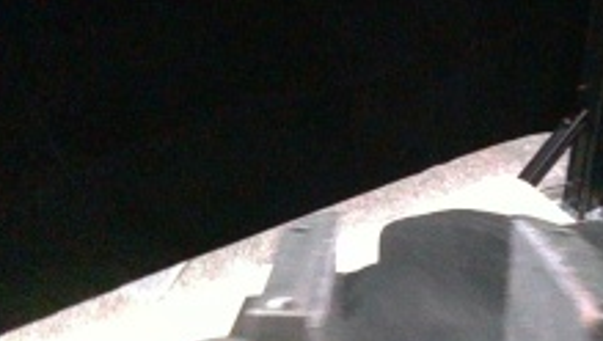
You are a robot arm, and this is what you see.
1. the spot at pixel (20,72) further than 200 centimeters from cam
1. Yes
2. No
2.
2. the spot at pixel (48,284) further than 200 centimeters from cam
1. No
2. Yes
1.
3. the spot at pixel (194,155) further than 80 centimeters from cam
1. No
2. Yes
2.
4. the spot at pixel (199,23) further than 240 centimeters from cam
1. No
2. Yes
1.
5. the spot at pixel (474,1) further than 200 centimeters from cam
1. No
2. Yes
1.
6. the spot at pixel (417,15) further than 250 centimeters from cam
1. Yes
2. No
2.
